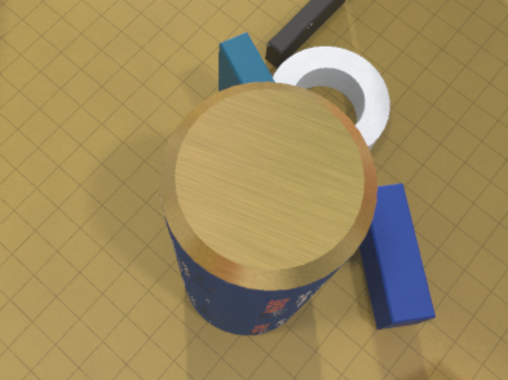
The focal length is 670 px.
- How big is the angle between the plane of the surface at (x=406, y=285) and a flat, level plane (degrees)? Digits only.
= 0
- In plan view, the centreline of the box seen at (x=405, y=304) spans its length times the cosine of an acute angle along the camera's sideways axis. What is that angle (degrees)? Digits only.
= 81
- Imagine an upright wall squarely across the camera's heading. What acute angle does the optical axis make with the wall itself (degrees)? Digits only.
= 17
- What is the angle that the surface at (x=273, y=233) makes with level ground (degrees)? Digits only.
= 0
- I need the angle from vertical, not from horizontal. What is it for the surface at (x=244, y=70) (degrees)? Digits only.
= 89
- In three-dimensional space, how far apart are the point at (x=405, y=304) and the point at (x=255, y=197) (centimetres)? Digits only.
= 12.4
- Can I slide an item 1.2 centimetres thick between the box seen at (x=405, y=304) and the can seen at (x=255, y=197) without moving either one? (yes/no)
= yes
